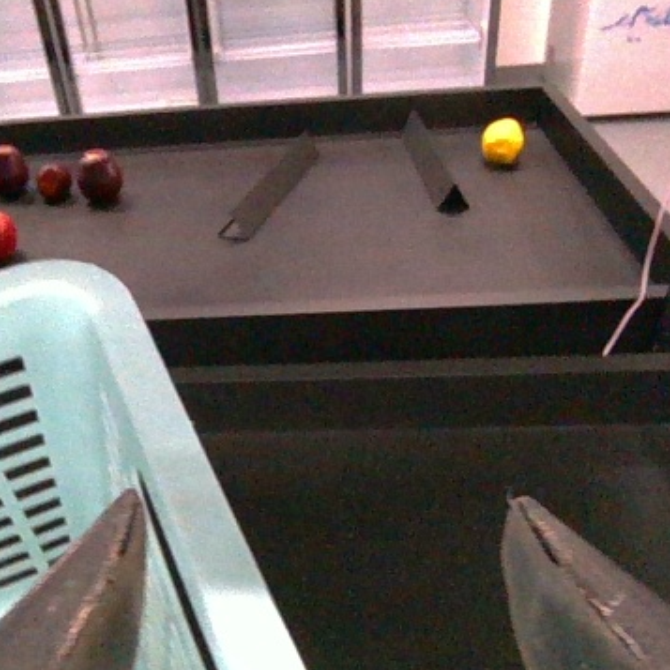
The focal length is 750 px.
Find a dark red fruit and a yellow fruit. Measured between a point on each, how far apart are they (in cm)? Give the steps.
Dark red fruit: pixel (98, 175), depth ≈ 122.9 cm
Yellow fruit: pixel (503, 139), depth ≈ 123.0 cm
Offset in the image plane ≈ 67.1 cm
Depth offset = 123.0 - 122.9 = 0.1 cm
Total distance = √(offset in the image plane² + depth offset²) = √(67.1² + 0.1²) = 67.1 cm
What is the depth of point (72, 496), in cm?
35.2
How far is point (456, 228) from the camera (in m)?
1.09
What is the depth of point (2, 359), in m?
0.29
